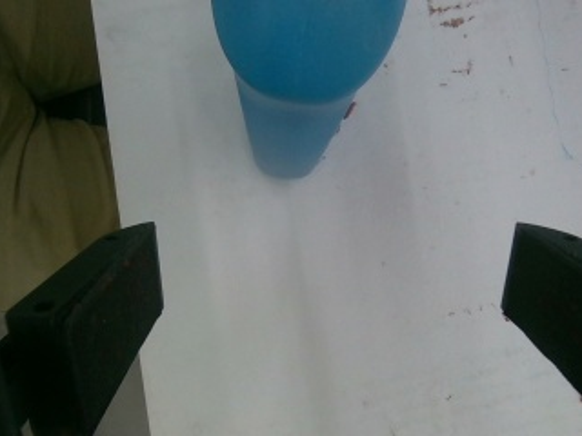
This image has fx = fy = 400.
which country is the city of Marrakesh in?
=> Morocco
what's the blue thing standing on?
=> It's standing on a worn white surface.
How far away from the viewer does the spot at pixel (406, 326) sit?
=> 10.3 inches.
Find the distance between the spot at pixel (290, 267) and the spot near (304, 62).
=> About 6.9 inches, straight-line.
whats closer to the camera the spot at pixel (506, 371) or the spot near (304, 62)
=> The spot near (304, 62) is nearer.
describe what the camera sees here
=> Two black gripper fingers are held open over a scuffed white surface with a blue tapered object on it, and there's olive-brown fabric off to the left.
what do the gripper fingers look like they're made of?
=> They look like black plastic or a similar hard, dark material.
